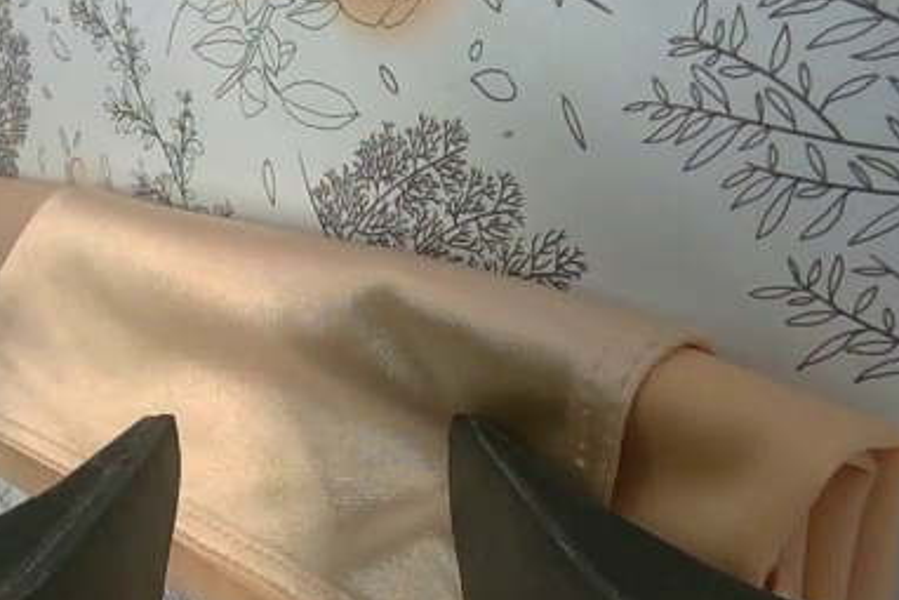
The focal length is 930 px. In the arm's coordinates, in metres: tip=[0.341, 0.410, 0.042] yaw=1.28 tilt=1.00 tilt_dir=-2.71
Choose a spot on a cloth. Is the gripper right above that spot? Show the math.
Cloth: at (311, 365)
Spot straight below the gripper: (388, 414)
Offset right in the image ≈ -0.018 m
Offset up in the image ≈ 0.006 m
Image right, in the arm's axes = (cos(yaw), sin(yaw)) = (cos(1.28), sin(1.28)) = (0.287, 0.958)
Image up, in the arm's axes = (-sin(yaw), cos(yaw)) = (-0.958, 0.287)
Move = offset right × image right + offset up × image up = -0.018 × (0.287, 0.958) + 0.006 × (-0.958, 0.287) = (-0.011, -0.016) m
New position = tip + move = (0.341, 0.410) + (-0.011, -0.016) = (0.330, 0.394) m
Length of the move = √((-0.011)² + (-0.016)²) = 0.019 m
Lined up (within 0.02 m)? 0.019 < 0.02, so yes
